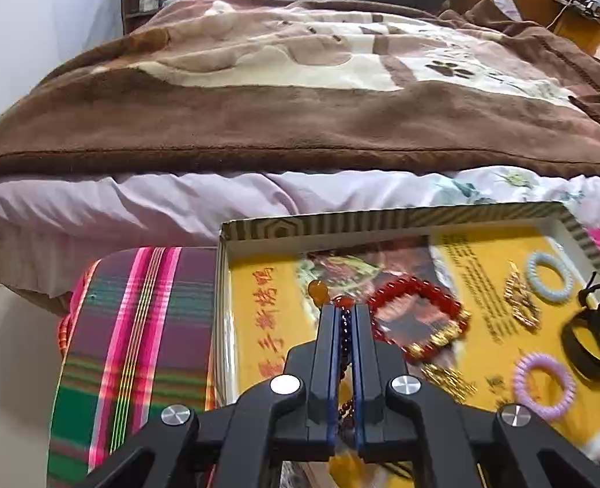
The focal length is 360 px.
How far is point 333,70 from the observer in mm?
693

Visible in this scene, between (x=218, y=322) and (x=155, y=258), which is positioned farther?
(x=155, y=258)

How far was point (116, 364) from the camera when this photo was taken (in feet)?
0.704

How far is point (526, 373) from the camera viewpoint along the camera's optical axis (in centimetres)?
19.8

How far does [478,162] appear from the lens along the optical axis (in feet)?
1.559

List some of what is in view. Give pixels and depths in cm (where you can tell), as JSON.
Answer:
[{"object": "brown blanket", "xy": [293, 95], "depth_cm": 59.1}, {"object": "pale blue coil band", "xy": [551, 273]}, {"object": "red bead bracelet", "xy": [418, 317]}, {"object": "shallow yellow tray", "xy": [392, 216], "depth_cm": 27.9}, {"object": "black band", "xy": [585, 351]}, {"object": "purple coil band", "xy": [544, 381]}]

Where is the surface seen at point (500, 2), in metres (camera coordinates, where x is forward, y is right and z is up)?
(1.299, 0.999, 1.257)

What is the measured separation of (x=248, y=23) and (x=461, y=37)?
3.002ft

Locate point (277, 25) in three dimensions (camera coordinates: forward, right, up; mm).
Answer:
(898, -85, 636)

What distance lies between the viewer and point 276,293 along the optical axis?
25.8 centimetres

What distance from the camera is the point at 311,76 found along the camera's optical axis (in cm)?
66.0

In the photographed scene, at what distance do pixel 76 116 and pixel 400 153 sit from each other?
0.504m

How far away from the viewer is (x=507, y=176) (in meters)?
0.448

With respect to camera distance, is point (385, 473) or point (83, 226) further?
point (83, 226)

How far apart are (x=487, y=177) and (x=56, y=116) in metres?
0.670

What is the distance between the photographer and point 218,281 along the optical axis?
0.227 meters

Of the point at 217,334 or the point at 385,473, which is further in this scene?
the point at 217,334

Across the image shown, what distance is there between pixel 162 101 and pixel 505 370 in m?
0.593
